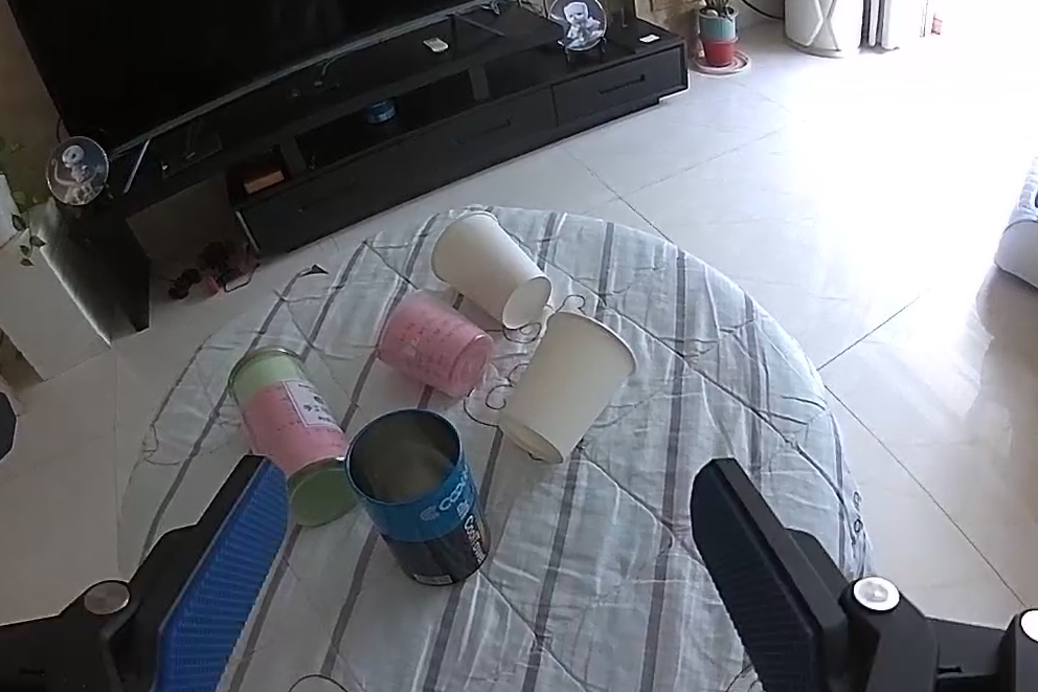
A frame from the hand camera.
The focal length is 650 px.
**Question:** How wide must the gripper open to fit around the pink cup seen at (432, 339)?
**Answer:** Just about 9.0 centimeters.

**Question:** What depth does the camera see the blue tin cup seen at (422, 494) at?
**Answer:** Close to 32.8 centimeters.

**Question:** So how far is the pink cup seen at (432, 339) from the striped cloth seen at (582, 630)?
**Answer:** Approximately 23.7 centimeters.

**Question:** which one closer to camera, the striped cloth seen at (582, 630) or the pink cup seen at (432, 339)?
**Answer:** the striped cloth

